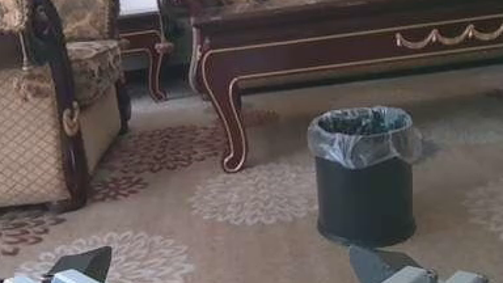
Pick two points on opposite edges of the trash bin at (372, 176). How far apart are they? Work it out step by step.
Real span ≈ 20.2 cm
Edges: (317, 182), (411, 173)
Span in pixels = sqrt((411 - 317)^2 + (182 - 173)^2) = 94 px
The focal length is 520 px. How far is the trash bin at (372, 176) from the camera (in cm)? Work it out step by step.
Depth = focal length * real span / span in pixels = 520 * 20.2 / 94 = 111.7 cm
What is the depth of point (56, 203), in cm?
156.7
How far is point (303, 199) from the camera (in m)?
1.447
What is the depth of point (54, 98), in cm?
148.9
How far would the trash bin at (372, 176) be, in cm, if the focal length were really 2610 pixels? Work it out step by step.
Depth = focal length * real span / span in pixels = 2610 * 20.2 / 94 = 560.9 cm
